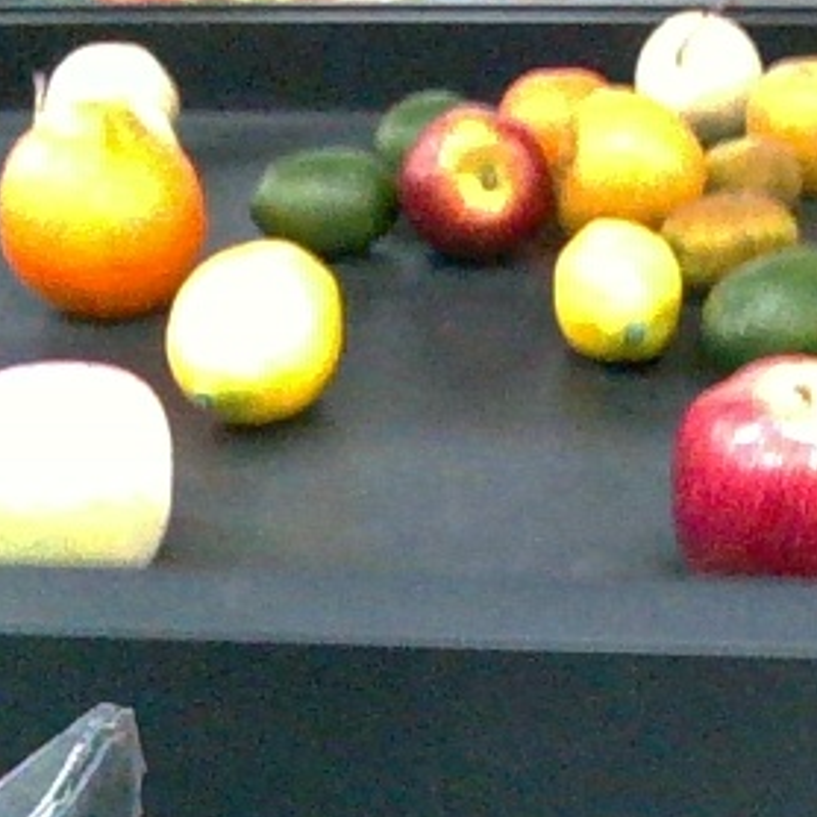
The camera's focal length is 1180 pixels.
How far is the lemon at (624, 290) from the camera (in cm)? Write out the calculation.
True span ≈ 5.8 cm
Edge pixels: (553, 290), (683, 290)
Span in pixels = 683 - 553 = 130 px
Distance from the camera = focal length × true span / span in pixels = 1180 × 5.8 / 130 = 52.6 cm
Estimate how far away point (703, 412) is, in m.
0.360
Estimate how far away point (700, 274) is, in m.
0.565
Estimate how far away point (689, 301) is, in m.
0.571
